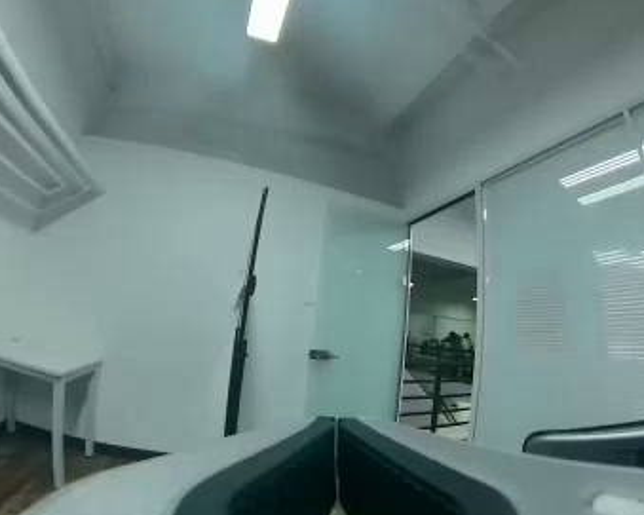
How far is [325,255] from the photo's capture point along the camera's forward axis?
248.5 cm

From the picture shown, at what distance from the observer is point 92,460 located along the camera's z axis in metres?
1.49

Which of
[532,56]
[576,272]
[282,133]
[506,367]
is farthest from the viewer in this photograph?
[282,133]

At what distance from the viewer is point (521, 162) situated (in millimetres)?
1647

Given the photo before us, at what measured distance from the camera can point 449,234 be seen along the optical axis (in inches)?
125.57

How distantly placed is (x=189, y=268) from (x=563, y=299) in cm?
252.9

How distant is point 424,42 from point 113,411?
3868mm

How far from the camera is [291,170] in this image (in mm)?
2700

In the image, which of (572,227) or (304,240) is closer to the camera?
(572,227)

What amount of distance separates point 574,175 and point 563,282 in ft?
2.07

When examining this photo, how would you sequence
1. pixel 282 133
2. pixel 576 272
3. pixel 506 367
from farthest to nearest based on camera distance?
1. pixel 282 133
2. pixel 506 367
3. pixel 576 272

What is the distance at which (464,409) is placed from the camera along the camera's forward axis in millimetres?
2778

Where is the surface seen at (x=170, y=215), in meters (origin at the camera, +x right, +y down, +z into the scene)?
(-1.237, -0.353, 2.199)

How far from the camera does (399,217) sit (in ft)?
9.28

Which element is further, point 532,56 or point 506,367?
point 532,56

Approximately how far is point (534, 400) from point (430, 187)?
202.7 cm

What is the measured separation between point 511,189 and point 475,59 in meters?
1.36

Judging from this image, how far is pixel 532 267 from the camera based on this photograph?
1.48m

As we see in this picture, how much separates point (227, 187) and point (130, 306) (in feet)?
4.10

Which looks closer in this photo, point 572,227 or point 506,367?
point 572,227

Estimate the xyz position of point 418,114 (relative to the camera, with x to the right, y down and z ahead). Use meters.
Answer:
(1.061, -1.607, 2.949)

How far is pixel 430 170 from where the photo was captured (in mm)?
2673

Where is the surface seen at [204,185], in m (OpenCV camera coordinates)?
(-0.999, -0.622, 2.337)
